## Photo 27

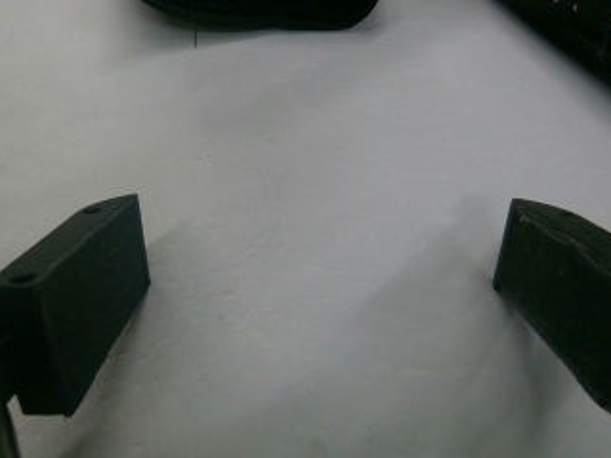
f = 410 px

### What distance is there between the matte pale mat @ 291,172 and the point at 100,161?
52 mm

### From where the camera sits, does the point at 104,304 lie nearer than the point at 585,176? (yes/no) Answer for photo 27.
yes

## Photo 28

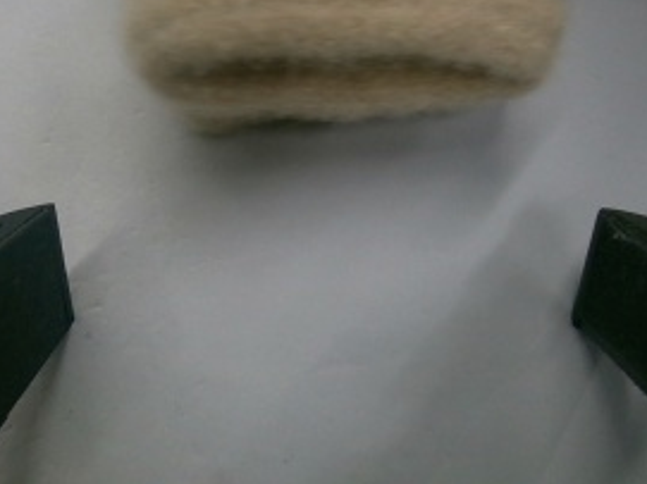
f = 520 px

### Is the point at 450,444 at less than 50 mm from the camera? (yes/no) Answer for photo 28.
no

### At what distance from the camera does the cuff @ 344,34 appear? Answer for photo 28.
79 mm

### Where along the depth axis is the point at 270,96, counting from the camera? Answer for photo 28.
88 mm

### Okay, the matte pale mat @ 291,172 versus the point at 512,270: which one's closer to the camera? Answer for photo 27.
the point at 512,270

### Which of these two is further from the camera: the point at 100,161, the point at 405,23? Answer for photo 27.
the point at 405,23

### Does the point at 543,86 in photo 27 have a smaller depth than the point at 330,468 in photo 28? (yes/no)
no

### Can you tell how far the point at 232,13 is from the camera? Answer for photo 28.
76 mm

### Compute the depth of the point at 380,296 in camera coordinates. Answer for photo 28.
97 mm

